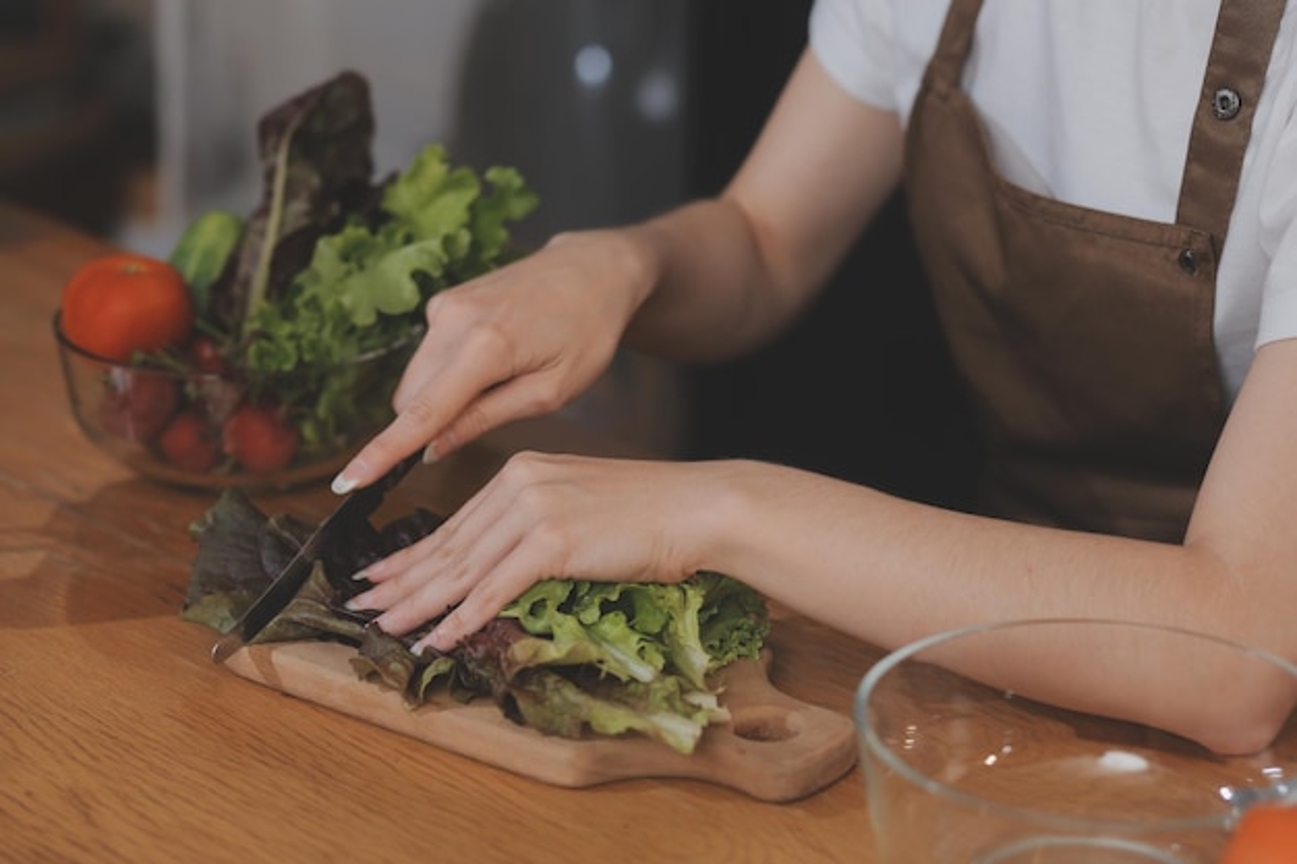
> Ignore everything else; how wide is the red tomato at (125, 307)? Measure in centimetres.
The red tomato at (125, 307): about 7.0 centimetres.
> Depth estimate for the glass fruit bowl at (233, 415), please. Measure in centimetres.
Roughly 156.2 centimetres.
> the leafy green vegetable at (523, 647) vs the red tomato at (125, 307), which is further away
My answer is the red tomato.
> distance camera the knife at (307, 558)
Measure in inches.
The depth is 55.6 inches.
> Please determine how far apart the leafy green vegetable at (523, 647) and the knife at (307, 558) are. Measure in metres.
About 0.139 metres.
